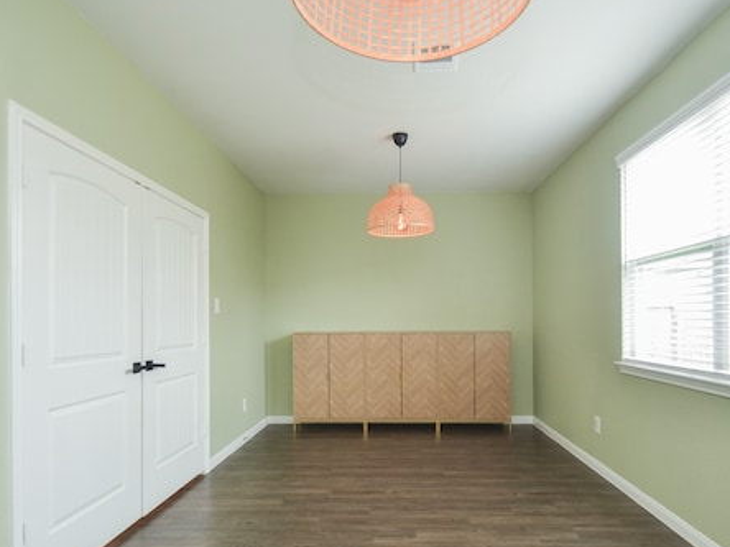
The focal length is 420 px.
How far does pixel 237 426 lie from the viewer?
3911 millimetres

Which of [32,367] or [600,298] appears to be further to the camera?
[600,298]

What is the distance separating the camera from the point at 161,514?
2546 millimetres

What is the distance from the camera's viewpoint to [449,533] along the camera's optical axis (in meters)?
2.19

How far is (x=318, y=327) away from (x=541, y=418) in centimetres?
265

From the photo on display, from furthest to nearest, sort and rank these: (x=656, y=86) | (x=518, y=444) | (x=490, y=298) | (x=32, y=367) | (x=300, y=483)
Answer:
1. (x=490, y=298)
2. (x=518, y=444)
3. (x=300, y=483)
4. (x=656, y=86)
5. (x=32, y=367)

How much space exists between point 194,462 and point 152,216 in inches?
69.9

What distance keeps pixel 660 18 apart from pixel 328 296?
12.2ft

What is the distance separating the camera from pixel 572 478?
290 centimetres

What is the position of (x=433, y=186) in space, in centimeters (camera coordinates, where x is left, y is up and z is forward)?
(-75, 93, 462)

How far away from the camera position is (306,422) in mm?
4605

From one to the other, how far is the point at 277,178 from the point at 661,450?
391 centimetres

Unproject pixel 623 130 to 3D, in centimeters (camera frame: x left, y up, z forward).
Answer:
(-175, 95, 282)

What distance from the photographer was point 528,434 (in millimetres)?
4132

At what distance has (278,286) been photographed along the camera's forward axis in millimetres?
4936

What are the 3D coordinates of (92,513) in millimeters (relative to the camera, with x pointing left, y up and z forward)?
(1326, -1181, 2067)

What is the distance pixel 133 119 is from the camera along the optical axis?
101 inches

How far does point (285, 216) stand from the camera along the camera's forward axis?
5.00 metres

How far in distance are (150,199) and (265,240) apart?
227 centimetres

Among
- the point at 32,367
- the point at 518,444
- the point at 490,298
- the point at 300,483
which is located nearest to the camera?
the point at 32,367

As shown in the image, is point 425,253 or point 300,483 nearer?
point 300,483

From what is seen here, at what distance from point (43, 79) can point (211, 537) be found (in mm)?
2343

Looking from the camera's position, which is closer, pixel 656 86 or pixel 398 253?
pixel 656 86
